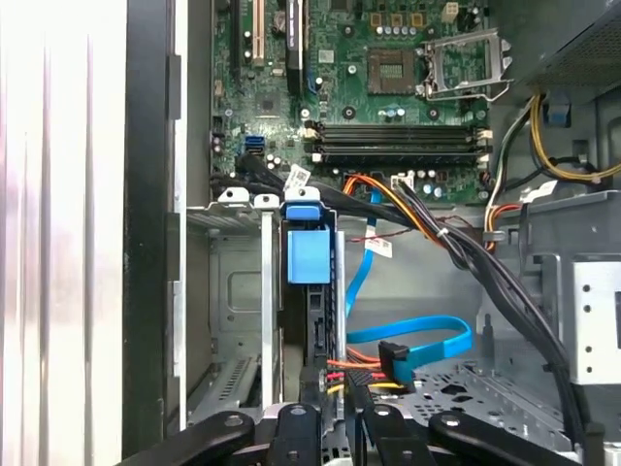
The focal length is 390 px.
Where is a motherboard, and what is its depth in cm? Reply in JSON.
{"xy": [322, 80], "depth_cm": 33.9}
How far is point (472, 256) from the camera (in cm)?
27.4
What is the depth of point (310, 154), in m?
0.334
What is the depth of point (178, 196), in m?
0.181
